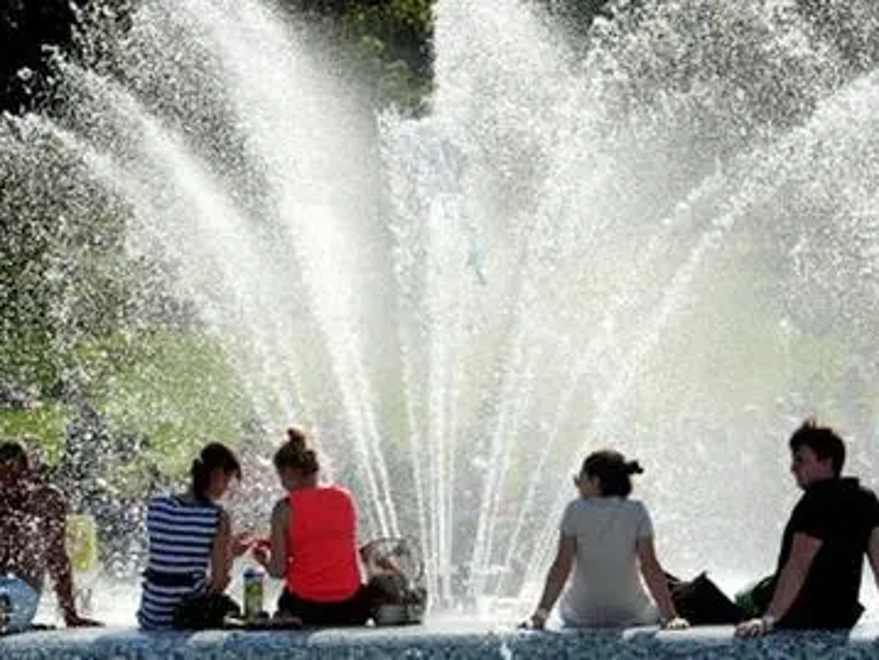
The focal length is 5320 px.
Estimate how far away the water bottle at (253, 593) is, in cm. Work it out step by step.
Edges: (254, 567), (253, 619)
Real size: about 18.3 cm
Size in pixels = sqrt((254 - 253)^2 + (619 - 567)^2) = 52 px
Depth = focal length * real size / size in pixels = 5320 * 18.3 / 52 = 1872.2 cm
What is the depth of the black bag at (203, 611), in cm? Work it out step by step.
Edges: (174, 615), (240, 609)
Real size: about 22.7 cm
Size in pixels = sqrt((240 - 174)^2 + (615 - 609)^2) = 66 px
Depth = focal length * real size / size in pixels = 5320 * 22.7 / 66 = 1829.8 cm
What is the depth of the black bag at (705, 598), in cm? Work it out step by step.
Edges: (666, 574), (744, 618)
Real size: about 30.9 cm
Size in pixels = sqrt((744 - 666)^2 + (618 - 574)^2) = 90 px
Depth = focal length * real size / size in pixels = 5320 * 30.9 / 90 = 1826.5 cm
